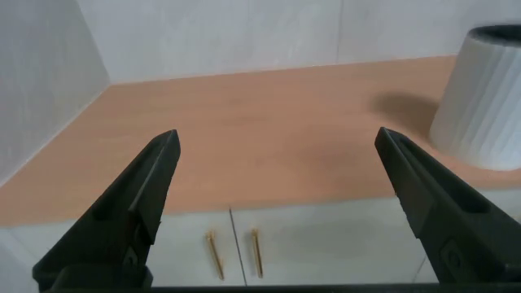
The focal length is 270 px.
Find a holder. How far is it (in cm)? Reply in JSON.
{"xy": [480, 98], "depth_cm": 39.1}
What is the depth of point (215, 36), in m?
0.843
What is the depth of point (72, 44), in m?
0.724
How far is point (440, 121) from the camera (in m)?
0.469
